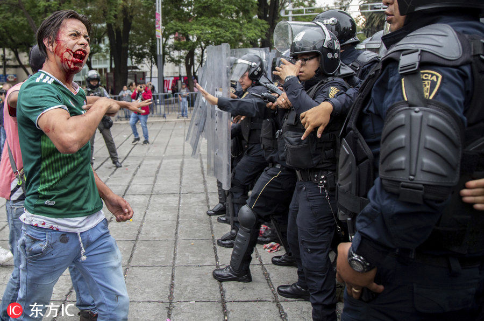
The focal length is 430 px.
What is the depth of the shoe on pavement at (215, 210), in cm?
579.7
